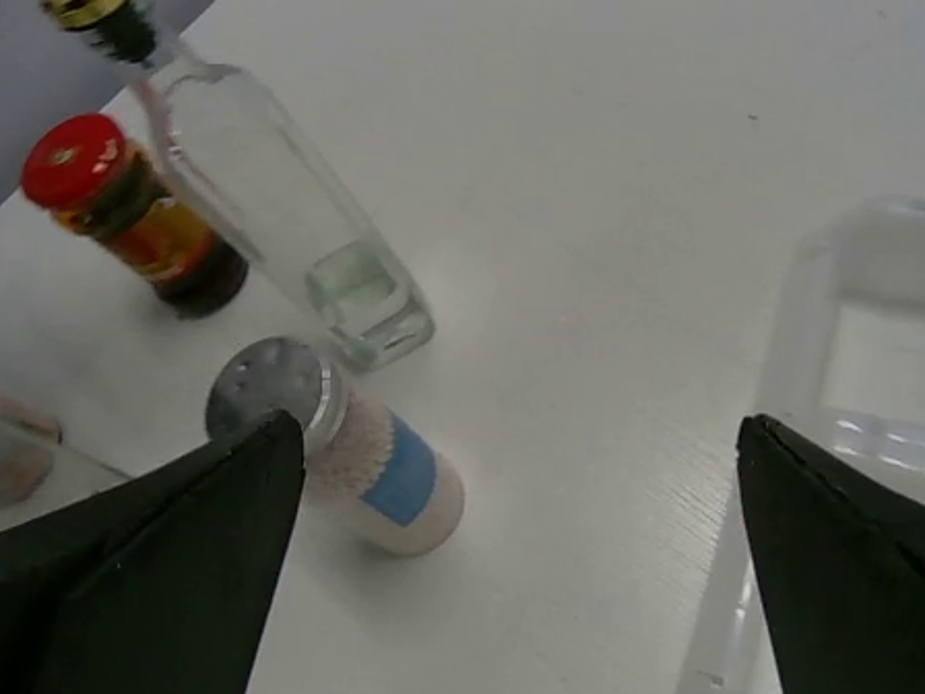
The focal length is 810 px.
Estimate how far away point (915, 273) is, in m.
0.40
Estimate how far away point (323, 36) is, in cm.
66.5
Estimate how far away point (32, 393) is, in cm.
56.4
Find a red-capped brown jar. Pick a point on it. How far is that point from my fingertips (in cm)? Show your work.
Where the fingertips would meet: pixel (519, 430), depth ≈ 14.9 cm
Red-capped brown jar: pixel (87, 174), depth ≈ 44.4 cm
Ahead = object depth − fingertip depth = 44.4 − 14.9 = 29.5 cm
Right of the fingertips ≈ -25.2 cm
Down from the fingertips ≈ -10.9 cm
Straight-line distance = √(ahead² + right² + down²) = √(29.5² + (-25.2)² + (-10.9)²) = 40.3 cm
